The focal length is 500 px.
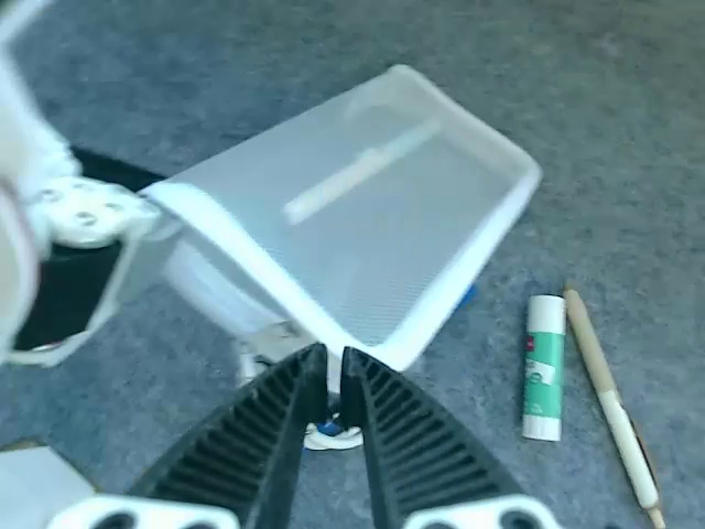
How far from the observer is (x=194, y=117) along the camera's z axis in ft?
1.139

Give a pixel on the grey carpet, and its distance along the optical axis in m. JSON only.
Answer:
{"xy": [617, 132], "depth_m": 0.331}

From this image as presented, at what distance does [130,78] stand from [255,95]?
9.1 cm

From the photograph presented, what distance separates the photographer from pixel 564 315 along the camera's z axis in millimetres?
301

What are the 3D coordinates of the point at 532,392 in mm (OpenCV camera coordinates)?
(93, 71, 276)

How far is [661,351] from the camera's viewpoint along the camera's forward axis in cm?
29.6

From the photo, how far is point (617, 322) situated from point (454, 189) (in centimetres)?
12.7

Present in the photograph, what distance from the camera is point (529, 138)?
332 mm

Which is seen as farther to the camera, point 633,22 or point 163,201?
point 633,22

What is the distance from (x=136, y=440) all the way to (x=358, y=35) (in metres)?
0.304

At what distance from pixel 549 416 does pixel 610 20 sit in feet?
0.912

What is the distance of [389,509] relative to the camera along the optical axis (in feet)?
0.263

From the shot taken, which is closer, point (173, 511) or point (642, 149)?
point (173, 511)

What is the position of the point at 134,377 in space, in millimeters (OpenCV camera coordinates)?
(-139, 68, 301)

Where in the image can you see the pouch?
[364, 220]

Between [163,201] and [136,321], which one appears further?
[136,321]

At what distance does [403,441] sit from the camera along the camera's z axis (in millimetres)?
95

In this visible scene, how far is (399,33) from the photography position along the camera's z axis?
357 mm

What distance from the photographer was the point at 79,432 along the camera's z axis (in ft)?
0.963
